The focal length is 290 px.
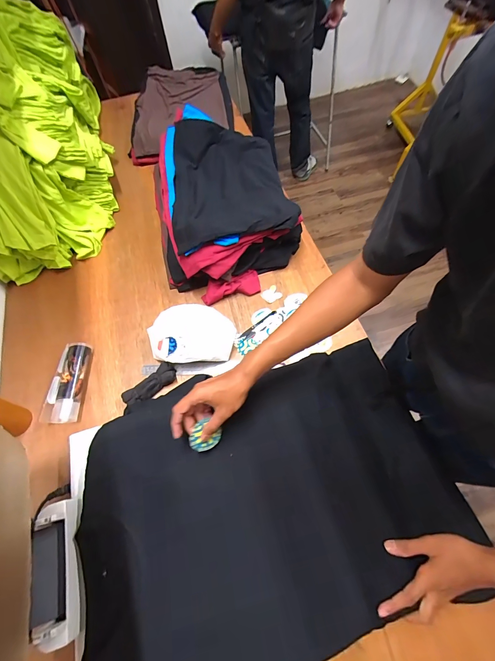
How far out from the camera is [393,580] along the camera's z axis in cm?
48.7

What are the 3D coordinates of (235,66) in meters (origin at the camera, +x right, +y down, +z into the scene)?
(-0.074, -1.558, 1.740)

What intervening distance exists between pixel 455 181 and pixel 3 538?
0.717m

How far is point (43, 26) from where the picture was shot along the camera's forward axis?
2.888 feet

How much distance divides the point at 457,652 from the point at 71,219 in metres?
1.256

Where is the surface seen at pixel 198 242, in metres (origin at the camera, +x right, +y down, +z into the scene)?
(-0.118, -0.208, 0.700)

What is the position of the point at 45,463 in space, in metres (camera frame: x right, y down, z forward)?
(-0.441, 0.290, 0.640)

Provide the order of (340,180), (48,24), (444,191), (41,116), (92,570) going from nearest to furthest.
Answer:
(444,191)
(92,570)
(41,116)
(48,24)
(340,180)

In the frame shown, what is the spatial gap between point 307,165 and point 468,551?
8.035 feet

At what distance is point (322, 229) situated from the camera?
6.469 feet

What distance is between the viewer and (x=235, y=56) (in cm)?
167.4

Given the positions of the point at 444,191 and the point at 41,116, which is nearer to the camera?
the point at 444,191

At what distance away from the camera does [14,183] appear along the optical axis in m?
0.705

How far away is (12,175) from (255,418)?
796 mm

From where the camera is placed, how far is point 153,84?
117.0 centimetres

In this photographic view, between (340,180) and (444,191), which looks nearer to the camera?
(444,191)

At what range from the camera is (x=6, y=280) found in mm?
834

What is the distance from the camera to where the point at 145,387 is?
67.6 centimetres

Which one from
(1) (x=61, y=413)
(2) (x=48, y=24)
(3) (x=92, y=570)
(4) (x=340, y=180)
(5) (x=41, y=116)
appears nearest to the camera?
(3) (x=92, y=570)

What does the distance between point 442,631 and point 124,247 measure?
109.2cm

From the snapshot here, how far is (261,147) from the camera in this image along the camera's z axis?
0.962 m

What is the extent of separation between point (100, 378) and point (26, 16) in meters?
1.072

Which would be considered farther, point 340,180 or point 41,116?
point 340,180
